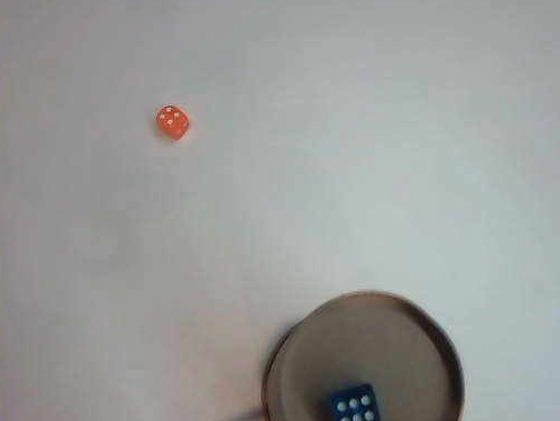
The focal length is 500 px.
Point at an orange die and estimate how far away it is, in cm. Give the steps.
Location: (172, 121)
Edge pixels: (160, 109), (184, 133)
Size in pixels = √((184 − 160)² + (133 − 109)²) = 34 px
Physical size ≈ 1.6 cm
Depth = focal length × physical size / size in pixels = 500 × 1.6 / 34 = 23.5 cm
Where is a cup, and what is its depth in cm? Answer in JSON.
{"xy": [411, 360], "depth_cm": 14.4}
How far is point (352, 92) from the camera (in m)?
0.275
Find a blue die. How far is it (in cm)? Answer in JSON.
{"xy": [353, 407], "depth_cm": 13.3}
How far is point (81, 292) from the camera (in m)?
0.231
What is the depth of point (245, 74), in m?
0.274
